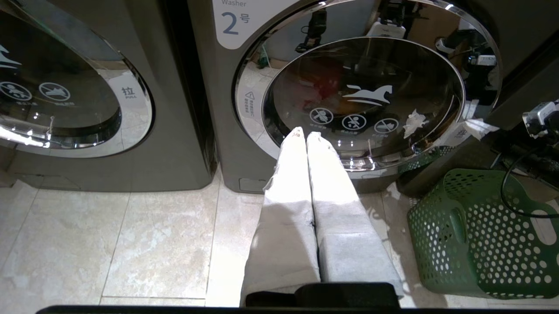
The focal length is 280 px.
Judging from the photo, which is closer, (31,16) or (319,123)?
(31,16)

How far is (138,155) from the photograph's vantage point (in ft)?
2.936

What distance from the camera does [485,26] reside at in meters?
0.500

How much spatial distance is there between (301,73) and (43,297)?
110.4 centimetres

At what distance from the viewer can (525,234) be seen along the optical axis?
2.852 feet

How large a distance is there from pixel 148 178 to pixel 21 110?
0.418 metres

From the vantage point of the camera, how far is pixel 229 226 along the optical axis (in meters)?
1.107

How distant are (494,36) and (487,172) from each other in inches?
22.86

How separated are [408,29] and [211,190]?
0.910 m

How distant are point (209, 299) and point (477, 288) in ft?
2.643

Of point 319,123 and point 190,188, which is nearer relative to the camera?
point 319,123

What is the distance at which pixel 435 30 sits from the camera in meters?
0.505

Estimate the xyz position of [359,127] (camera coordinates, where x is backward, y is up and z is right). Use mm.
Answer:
(-774, 86, 223)

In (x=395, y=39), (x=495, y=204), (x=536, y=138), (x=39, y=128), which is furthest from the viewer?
(x=495, y=204)

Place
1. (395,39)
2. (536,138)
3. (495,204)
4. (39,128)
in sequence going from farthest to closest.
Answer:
(495,204)
(39,128)
(395,39)
(536,138)

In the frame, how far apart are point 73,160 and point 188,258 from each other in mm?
498

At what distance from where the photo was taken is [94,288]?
0.979m

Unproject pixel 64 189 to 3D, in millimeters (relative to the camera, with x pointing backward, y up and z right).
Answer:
(-1107, -116, -813)

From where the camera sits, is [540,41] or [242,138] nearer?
[540,41]

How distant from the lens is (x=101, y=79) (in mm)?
620

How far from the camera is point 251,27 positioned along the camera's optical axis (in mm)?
500

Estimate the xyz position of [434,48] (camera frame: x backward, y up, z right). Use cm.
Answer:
(-54.1, 21.1, 30.0)

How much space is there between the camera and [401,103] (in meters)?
0.689
